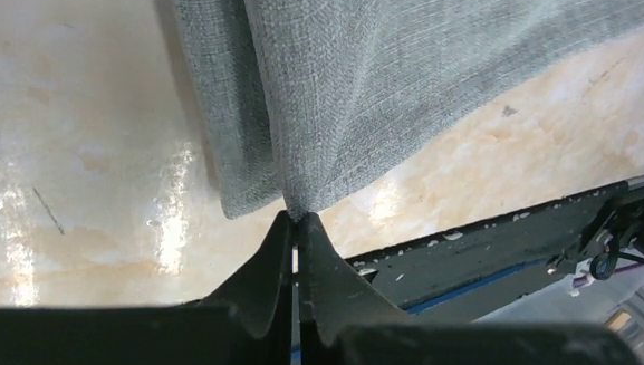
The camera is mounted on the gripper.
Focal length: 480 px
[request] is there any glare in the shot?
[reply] yes, bright reflections on the shiny surface
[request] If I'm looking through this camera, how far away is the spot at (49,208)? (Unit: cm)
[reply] About 12.7 centimetres.
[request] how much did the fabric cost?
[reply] i can't tell what it cost from a photo.
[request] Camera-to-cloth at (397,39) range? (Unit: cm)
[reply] Roughly 15.1 centimetres.
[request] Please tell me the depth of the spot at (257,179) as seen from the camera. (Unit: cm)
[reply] Estimated at 15.4 centimetres.
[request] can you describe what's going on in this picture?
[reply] a black gripper is at the edge of a piece of grey fabric lying on a shiny, beige marbled surface. past the edge of the surface there's a dark strip, with some cables and other clutter at the lower right.
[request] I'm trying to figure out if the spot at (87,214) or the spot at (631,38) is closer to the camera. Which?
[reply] That would be the spot at (87,214).
